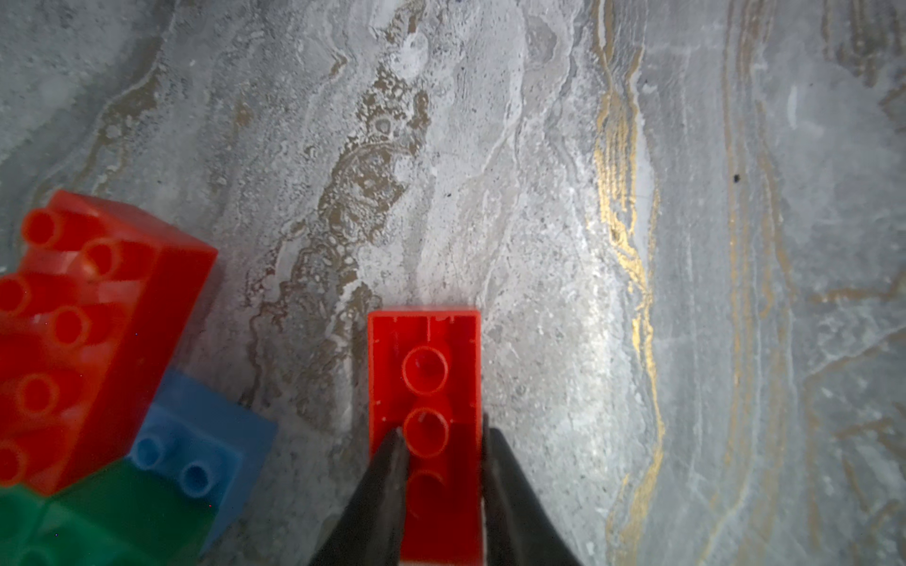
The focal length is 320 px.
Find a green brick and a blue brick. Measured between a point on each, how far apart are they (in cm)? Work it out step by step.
Green brick: at (121, 520), depth ≈ 7.8 cm
Blue brick: at (203, 441), depth ≈ 9.3 cm
Offset in the image plane ≈ 1.4 cm
Depth offset = 9.3 - 7.8 = 1.5 cm
Distance = sqrt(offset in the image plane^2 + depth offset^2) = sqrt(1.4^2 + 1.5^2) = 2.1 cm
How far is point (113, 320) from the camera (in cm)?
7.5
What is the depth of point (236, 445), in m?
0.10
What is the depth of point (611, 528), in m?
0.11
